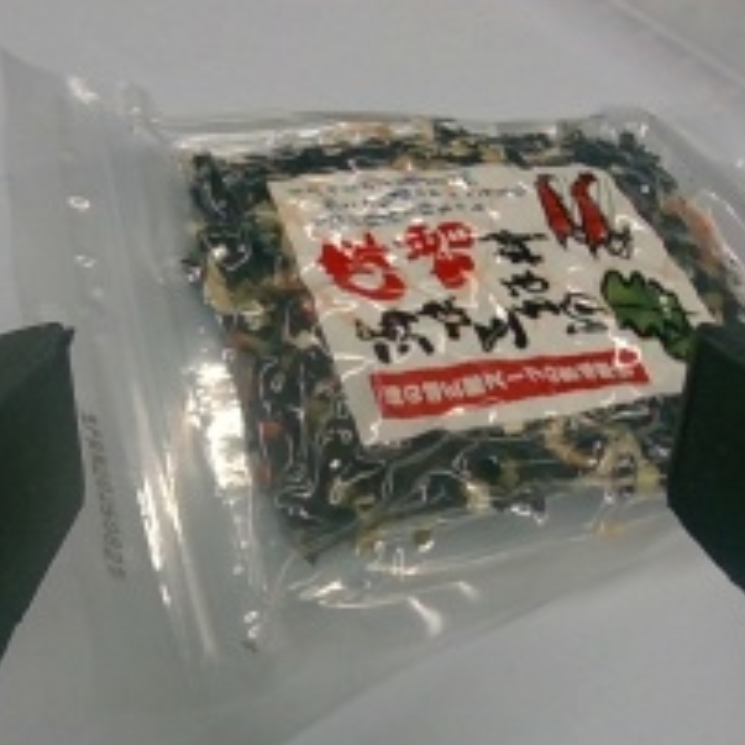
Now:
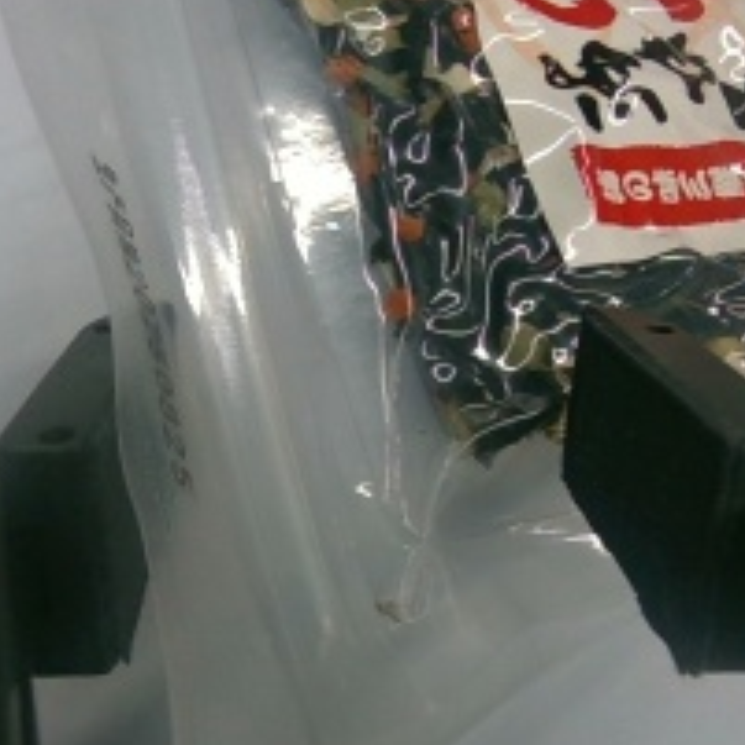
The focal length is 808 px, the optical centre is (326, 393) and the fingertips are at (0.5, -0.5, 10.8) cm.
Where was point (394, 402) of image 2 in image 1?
[256, 530]
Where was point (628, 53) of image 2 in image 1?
[412, 313]
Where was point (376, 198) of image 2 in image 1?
[251, 415]
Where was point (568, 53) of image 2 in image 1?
[373, 318]
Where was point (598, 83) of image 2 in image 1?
[390, 334]
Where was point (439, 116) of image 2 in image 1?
[290, 363]
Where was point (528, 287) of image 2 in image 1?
[341, 459]
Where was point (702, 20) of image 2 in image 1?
[465, 286]
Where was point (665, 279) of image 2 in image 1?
[426, 448]
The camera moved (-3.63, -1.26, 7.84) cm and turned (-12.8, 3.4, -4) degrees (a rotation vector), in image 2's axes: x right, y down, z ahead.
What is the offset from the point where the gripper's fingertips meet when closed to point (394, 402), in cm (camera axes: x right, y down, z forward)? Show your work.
Match in image 1: (256, 530)
Lens distortion: small
With the camera's turn undone = (256, 530) rotated by (12.8, -3.4, 4) degrees = (205, 342)
Disparity in x = 205 - 394 = -189 px
Pixels from centre = 205 - 326 = -121 px
Depth = (focal length * move right - pixels from centre * move ahead) / disparity = (808 * (-3.63) - (-121) * 7.84) / (-189) = (-2933.04 - (-948.64)) / (-189) = -1984.4 / (-189) = 10.5 cm
Right of the camera = (x - centre x) * depth / focal length = (394 - 326) * 10.5 / 808 = 0.9 cm
Down from the camera = (y - centre y) * depth / focal length = (402 - 393) * 10.5 / 808 = 0.1 cm
Offset = (right, down, depth) - fingertips = (0.9, 0.1, 10.5) - (0.5, -0.5, 10.8) = (0.4, 0.6, -0.3) cm
Between the fingers? yes
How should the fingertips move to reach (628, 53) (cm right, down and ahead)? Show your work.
Match in image 1: (412, 313)
Lens distortion: small
With the camera's turn undone = (412, 313) rotated by (12.8, -3.4, 4) degrees = (379, 129)
Disparity in x = 379 - 628 = -249 px
Pixels from centre = 379 - 326 = 53 px
Depth = (focal length * move right - pixels from centre * move ahead) / disparity = (808 * (-3.63) - 53 * 7.84) / (-249) = (-2933.04 - 415.52) / (-249) = -3348.56 / (-249) = 13.4 cm
Right of the camera = (x - centre x) * depth / focal length = (628 - 326) * 13.4 / 808 = 5.0 cm
Down from the camera = (y - centre y) * depth / focal length = (53 - 393) * 13.4 / 808 = -5.6 cm
Offset = (right, down, depth) - fingertips = (5.0, -5.6, 13.4) - (0.5, -0.5, 10.8) = (4.5, -5.1, 2.6) cm
Between the fingers? no
